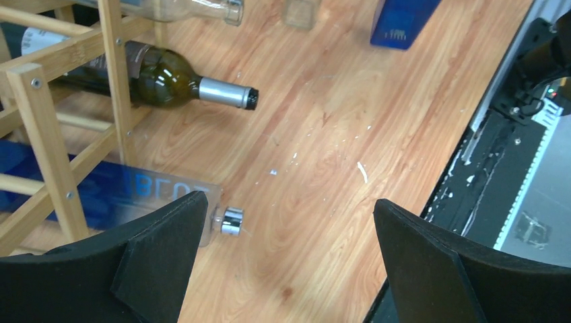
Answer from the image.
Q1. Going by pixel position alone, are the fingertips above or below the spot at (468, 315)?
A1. In the photo, the fingertips are above the spot at (468, 315).

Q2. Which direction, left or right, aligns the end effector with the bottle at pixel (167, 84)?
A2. The answer is left.

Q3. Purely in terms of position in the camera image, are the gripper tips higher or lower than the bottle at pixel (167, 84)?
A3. In the camera image, the gripper tips appear lower than the bottle at pixel (167, 84).

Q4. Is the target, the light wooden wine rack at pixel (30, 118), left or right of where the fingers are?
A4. It's left for the light wooden wine rack at pixel (30, 118).

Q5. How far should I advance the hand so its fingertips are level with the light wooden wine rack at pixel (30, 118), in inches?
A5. 2.6in more.

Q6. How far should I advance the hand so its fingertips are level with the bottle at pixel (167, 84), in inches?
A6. 7.9in more.

